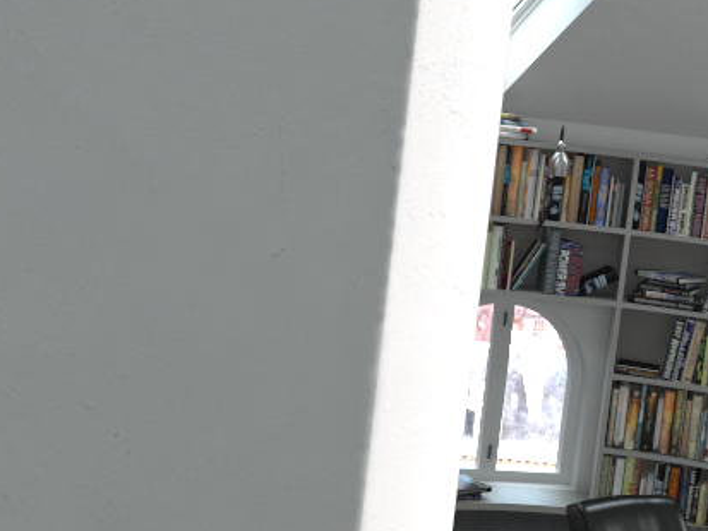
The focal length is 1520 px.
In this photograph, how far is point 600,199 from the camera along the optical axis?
771 cm

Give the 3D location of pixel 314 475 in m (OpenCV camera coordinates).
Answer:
(-0.06, 0.32, 2.33)

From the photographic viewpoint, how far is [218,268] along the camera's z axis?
2219mm

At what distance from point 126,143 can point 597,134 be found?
6090mm

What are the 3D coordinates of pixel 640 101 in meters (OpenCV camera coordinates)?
(1.47, -0.85, 7.73)

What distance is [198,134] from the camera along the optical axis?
85.6 inches

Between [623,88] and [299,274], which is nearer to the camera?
[299,274]

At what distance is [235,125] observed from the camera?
2.19 metres

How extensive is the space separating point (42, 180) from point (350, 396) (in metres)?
0.56

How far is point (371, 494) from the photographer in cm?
237

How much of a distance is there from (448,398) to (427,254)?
24cm

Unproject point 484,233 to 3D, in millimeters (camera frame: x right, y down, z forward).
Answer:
(204, -50, 2376)

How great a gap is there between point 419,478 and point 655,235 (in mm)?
5495

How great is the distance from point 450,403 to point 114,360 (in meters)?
0.54

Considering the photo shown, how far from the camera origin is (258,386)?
2270mm

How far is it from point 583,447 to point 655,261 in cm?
110

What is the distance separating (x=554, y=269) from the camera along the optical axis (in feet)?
25.4

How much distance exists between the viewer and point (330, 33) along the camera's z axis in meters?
2.22

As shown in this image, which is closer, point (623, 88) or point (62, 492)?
point (62, 492)

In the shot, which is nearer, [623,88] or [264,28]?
[264,28]

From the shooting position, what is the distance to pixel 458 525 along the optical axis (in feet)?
25.7
